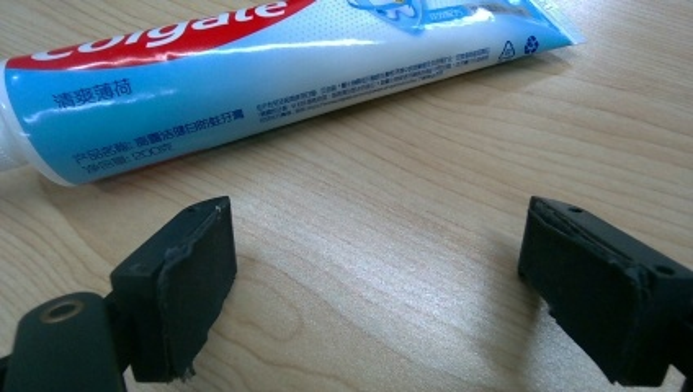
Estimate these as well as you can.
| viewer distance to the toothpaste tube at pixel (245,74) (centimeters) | 10.2 |
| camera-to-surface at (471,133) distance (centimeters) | 12.6 |
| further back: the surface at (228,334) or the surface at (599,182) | surface at (599,182) |
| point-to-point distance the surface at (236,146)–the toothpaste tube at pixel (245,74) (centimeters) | 3.0 |
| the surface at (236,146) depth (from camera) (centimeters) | 12.4 |
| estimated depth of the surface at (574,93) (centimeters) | 13.4 |
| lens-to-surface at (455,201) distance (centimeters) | 11.3 |
